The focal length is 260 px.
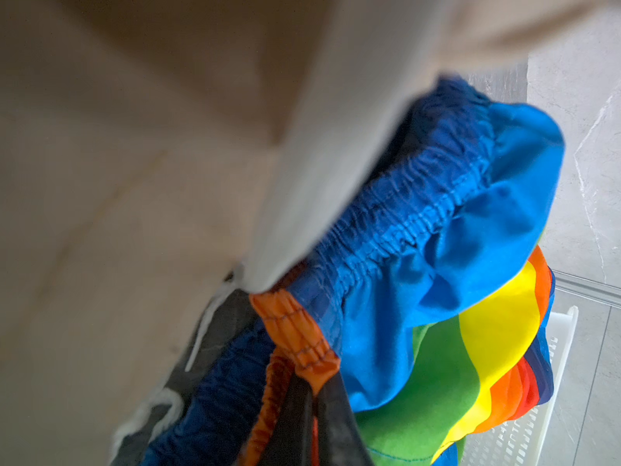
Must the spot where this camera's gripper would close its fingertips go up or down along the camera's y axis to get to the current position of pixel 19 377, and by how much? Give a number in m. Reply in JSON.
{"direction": "up", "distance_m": 0.017}

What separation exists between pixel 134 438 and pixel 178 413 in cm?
1.2

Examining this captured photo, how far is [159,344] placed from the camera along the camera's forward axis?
0.080m

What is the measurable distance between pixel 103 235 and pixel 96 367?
0.033 metres

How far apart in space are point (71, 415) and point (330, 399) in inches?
2.61

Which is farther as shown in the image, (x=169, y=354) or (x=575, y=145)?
(x=575, y=145)

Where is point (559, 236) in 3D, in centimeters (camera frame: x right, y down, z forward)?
(54.6, 0.7, 55.7)

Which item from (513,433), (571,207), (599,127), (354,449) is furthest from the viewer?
(571,207)

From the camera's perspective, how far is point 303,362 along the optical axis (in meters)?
0.077

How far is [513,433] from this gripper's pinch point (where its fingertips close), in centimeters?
53.4

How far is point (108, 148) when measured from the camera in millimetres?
61

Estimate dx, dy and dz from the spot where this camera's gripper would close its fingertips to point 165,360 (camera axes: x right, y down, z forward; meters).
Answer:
(-0.046, -0.011, -0.013)

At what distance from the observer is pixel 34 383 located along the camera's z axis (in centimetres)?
6.3

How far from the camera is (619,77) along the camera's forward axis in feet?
0.931

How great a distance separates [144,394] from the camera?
0.264 ft

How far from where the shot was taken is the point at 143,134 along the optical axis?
0.212 feet

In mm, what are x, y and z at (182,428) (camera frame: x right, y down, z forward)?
(-41, 58, 86)

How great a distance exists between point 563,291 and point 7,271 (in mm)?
972

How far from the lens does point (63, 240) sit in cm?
6.0

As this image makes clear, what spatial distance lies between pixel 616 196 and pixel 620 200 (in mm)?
10

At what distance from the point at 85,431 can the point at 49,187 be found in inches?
2.38

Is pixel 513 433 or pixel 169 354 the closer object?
pixel 169 354

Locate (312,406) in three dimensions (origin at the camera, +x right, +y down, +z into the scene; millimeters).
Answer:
(1, 44, 73)

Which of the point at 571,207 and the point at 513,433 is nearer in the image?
the point at 513,433

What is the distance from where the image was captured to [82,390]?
70 millimetres

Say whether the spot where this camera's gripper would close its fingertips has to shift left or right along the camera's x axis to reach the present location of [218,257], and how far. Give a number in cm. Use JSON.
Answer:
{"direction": "left", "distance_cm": 3.1}

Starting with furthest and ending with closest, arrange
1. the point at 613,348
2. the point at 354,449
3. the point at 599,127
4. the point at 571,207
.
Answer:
the point at 613,348
the point at 571,207
the point at 599,127
the point at 354,449
